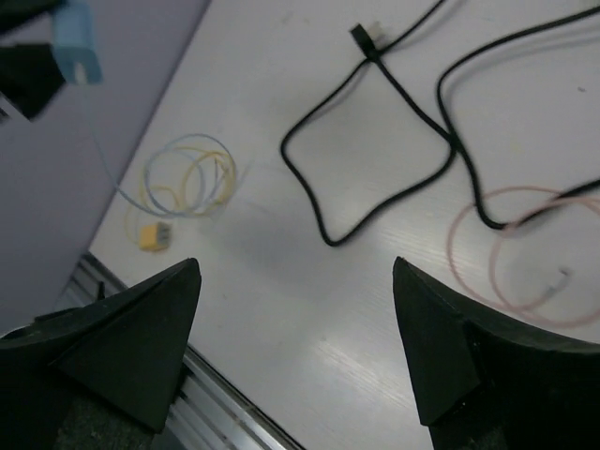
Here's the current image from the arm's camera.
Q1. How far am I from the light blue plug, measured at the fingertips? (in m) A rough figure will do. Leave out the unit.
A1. 0.24

